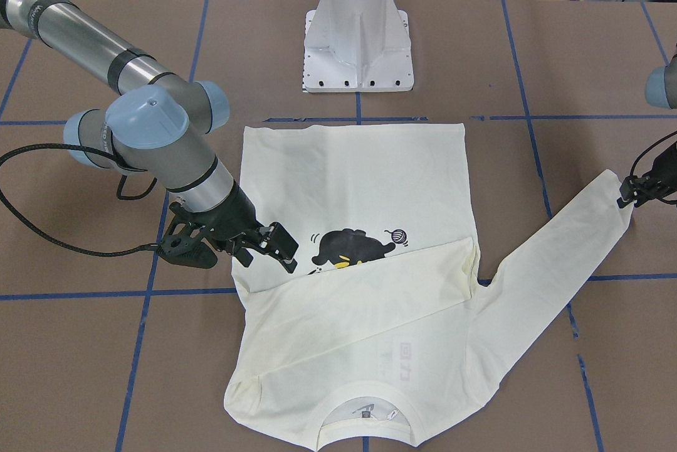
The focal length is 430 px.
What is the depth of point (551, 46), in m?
1.127
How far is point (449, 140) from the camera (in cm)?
97.9
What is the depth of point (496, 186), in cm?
94.5
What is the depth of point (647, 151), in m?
1.005
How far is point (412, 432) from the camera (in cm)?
72.6
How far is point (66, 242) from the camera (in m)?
0.842
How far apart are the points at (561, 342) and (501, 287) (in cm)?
14.8
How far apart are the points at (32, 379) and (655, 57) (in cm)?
153.1
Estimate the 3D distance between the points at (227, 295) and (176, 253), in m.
0.289
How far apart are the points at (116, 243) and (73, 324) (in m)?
0.162
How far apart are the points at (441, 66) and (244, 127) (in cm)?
50.0
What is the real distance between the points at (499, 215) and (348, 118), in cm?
40.9
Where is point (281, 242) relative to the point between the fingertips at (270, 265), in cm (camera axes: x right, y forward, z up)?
4.1, -9.1, 4.0
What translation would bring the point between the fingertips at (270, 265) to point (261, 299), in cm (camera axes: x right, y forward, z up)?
-4.2, 8.8, -7.0
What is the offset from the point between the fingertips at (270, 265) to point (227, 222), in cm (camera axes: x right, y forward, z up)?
-2.2, -12.9, 6.8
